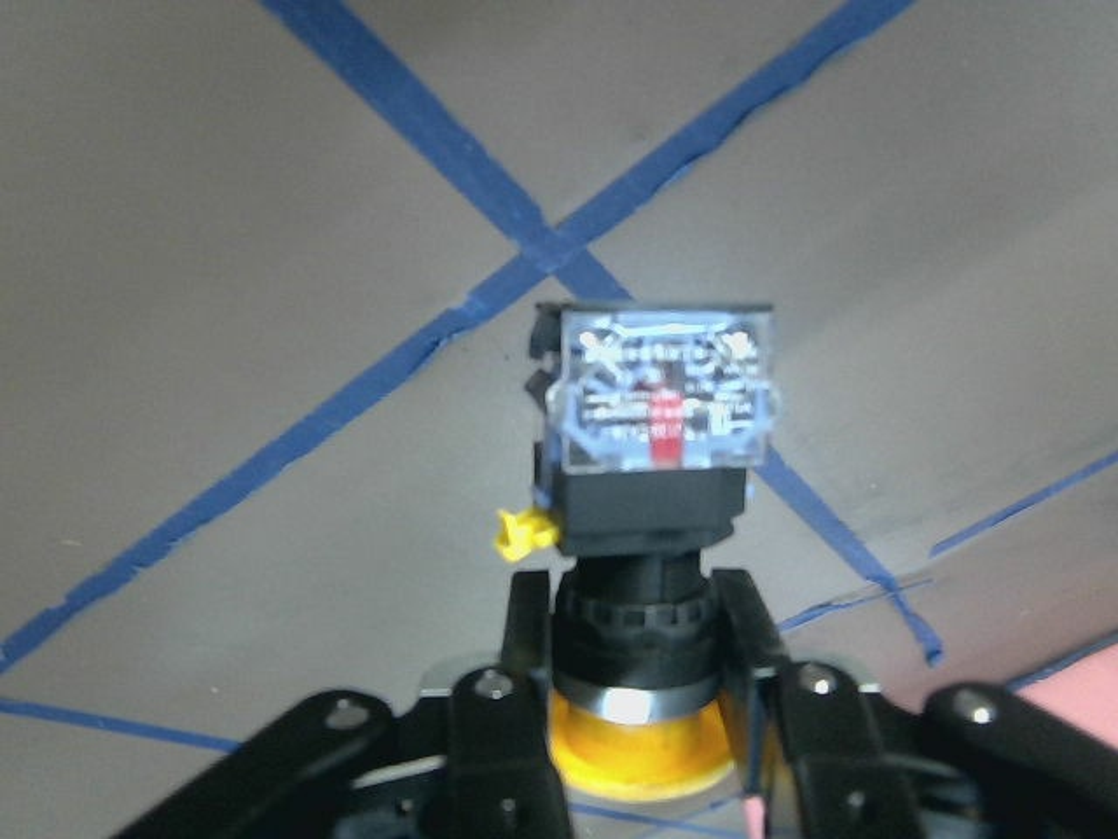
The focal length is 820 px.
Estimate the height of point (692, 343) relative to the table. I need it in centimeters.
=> 6.9
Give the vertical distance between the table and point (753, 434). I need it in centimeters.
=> 7.7
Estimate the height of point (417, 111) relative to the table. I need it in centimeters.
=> 0.0
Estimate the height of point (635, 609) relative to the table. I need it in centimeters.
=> 9.0
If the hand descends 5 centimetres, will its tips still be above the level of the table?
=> Yep.
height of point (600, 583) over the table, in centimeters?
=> 8.5
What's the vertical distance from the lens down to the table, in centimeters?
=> 14.8
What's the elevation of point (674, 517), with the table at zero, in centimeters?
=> 8.4
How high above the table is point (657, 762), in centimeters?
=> 10.6
